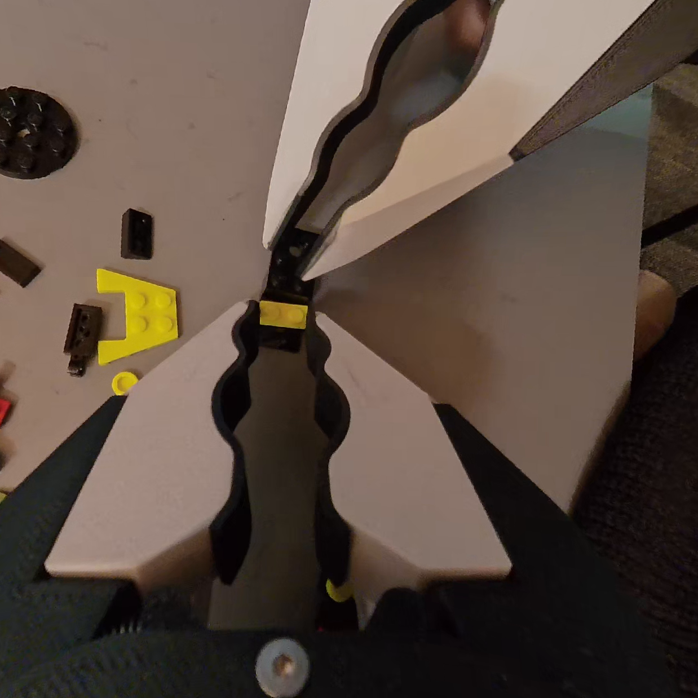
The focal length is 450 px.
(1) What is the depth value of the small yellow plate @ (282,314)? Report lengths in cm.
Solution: Roughly 15.1 cm from the viewpoint.
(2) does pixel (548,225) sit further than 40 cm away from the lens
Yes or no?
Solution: no
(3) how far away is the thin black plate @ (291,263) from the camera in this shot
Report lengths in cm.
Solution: Close to 15.4 cm.
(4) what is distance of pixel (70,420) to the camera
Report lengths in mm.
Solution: Estimated at 126 mm.
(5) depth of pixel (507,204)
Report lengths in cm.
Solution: Its depth is about 20.9 cm.
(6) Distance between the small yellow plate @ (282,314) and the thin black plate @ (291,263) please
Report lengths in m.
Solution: I get 0.018 m.
